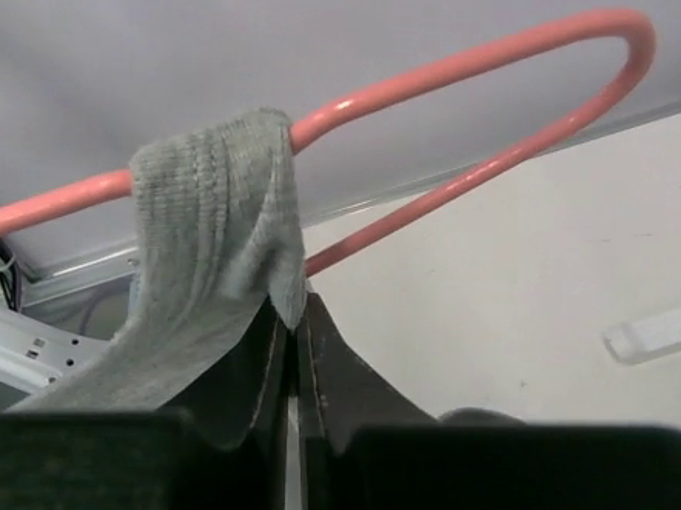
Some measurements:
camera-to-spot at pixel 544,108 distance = 0.73m
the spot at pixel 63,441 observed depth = 0.03m
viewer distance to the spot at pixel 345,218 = 0.72m
